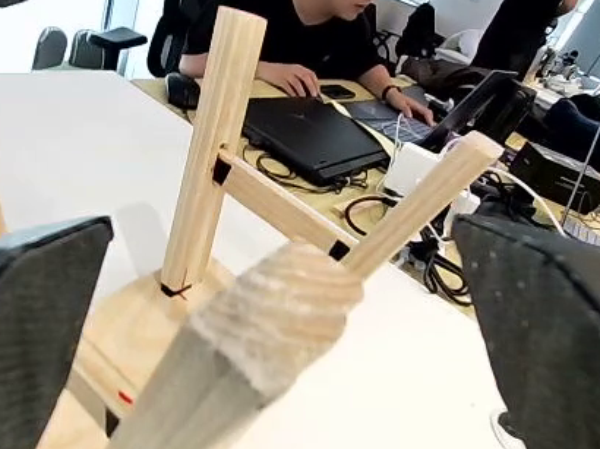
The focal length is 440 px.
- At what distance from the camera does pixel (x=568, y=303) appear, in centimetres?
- 6.5 cm
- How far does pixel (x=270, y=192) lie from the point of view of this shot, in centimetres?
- 27.2 cm
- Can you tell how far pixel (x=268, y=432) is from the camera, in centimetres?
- 31.2 cm
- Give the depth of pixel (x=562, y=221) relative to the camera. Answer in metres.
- 0.985 m
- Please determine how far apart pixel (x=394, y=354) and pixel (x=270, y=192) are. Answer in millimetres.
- 239 mm
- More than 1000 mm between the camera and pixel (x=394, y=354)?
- No
